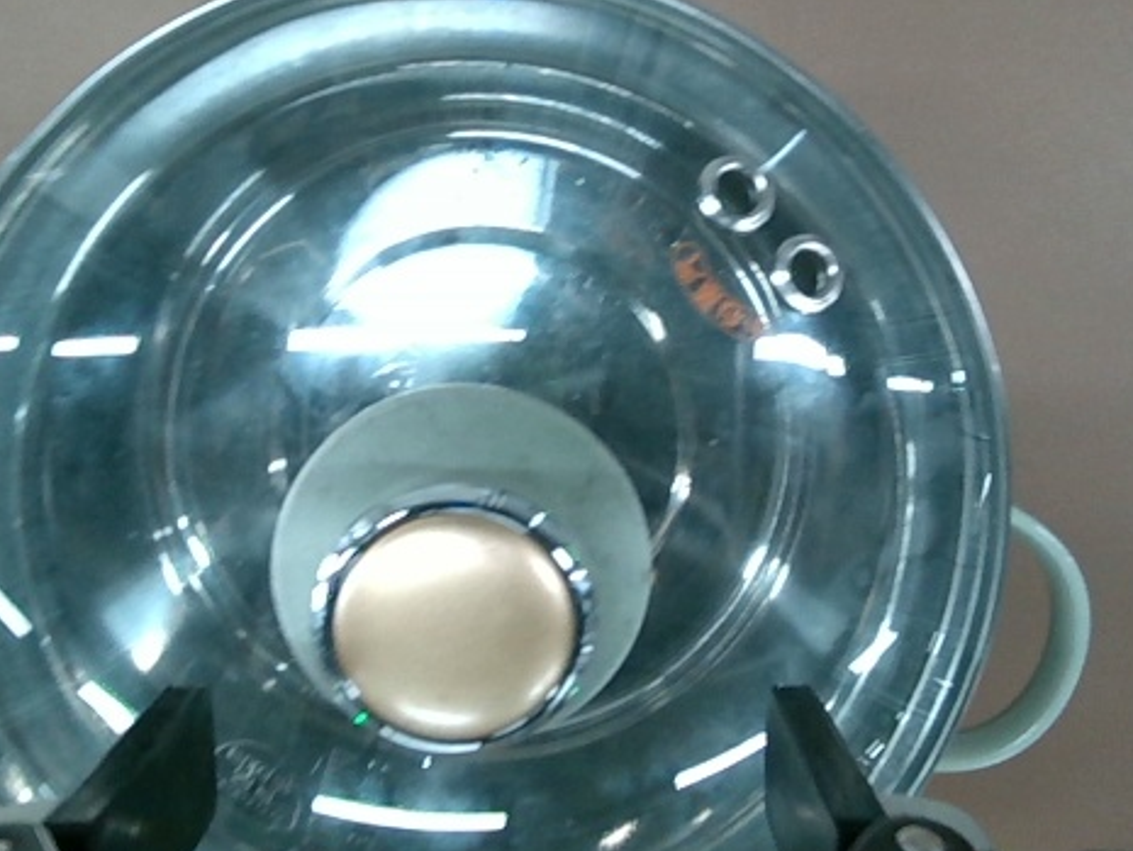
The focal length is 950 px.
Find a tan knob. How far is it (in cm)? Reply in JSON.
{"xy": [454, 613], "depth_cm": 14.5}
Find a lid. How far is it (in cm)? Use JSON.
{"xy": [374, 437], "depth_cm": 16.7}
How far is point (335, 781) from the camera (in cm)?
25.2
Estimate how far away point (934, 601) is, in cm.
21.6
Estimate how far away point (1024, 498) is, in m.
0.35
